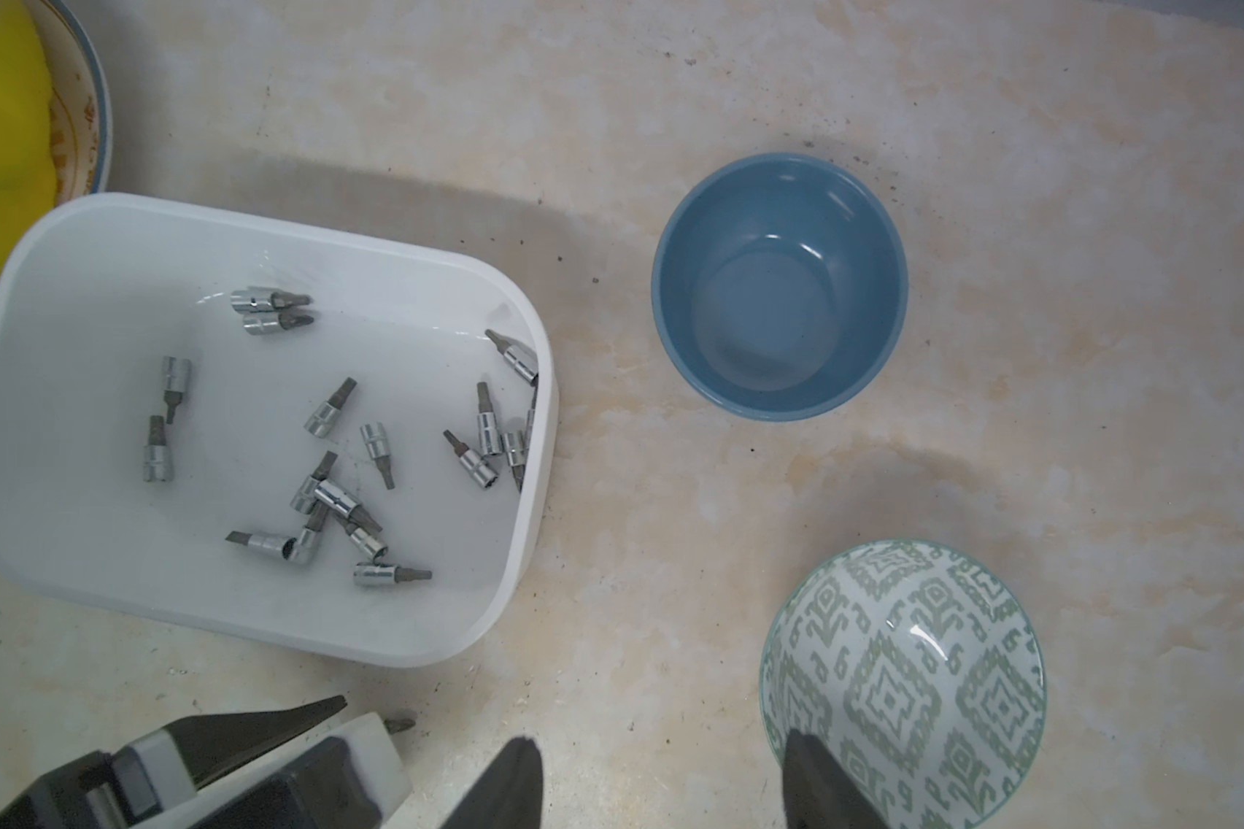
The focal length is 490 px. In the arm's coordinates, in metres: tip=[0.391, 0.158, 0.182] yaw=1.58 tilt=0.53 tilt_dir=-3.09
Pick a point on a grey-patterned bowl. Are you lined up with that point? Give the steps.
Grey-patterned bowl: at (905, 682)
Spot straight below the gripper: (675, 583)
Gap right in the picture ≈ 0.116 m
Gap up in the picture ≈ -0.042 m
Picture right, in the arm's axes = (cos(yaw), sin(yaw)) = (cos(1.58), sin(1.58)) = (-0.009, 1.000)
Picture up, in the arm's axes = (-sin(yaw), cos(yaw)) = (-1.000, -0.009)
Move = gap right × picture right + gap up × picture up = 0.116 × (-0.009, 1.000) + (-0.042) × (-1.000, -0.009) = (0.041, 0.116) m
Target = tip + move = (0.391, 0.158) + (0.041, 0.116) = (0.432, 0.274) m
Distance to move = √(0.041² + 0.116²) = 0.123 m
Lined up (within 0.02 m)? 0.123 ≥ 0.02, so no
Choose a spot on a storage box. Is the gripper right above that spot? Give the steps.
Storage box: at (530, 530)
Spot straight below the gripper: (675, 583)
Gap right in the picture ≈ -0.062 m
Gap up in the picture ≈ 0.030 m
Picture right, in the arm's axes = (cos(yaw), sin(yaw)) = (cos(1.58), sin(1.58)) = (-0.009, 1.000)
Picture up, in the arm's axes = (-sin(yaw), cos(yaw)) = (-1.000, -0.009)
Move = gap right × picture right + gap up × picture up = -0.062 × (-0.009, 1.000) + 0.030 × (-1.000, -0.009) = (-0.029, -0.062) m
Target = tip + move = (0.391, 0.158) + (-0.029, -0.062) = (0.362, 0.096) m
Distance to move = √((-0.029)² + (-0.062)²) = 0.068 m
Lined up (within 0.02 m)? 0.068 ≥ 0.02, so no
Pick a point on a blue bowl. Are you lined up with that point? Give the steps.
Blue bowl: at (779, 287)
Spot straight below the gripper: (675, 583)
Gap right in the picture ≈ 0.054 m
Gap up in the picture ≈ 0.146 m
Picture right, in the arm's axes = (cos(yaw), sin(yaw)) = (cos(1.58), sin(1.58)) = (-0.009, 1.000)
Picture up, in the arm's axes = (-sin(yaw), cos(yaw)) = (-1.000, -0.009)
Move = gap right × picture right + gap up × picture up = 0.054 × (-0.009, 1.000) + 0.146 × (-1.000, -0.009) = (-0.146, 0.053) m
Target = tip + move = (0.391, 0.158) + (-0.146, 0.053) = (0.245, 0.211) m
Distance to move = √((-0.146)² + 0.053²) = 0.155 m
Lined up (within 0.02 m)? 0.155 ≥ 0.02, so no
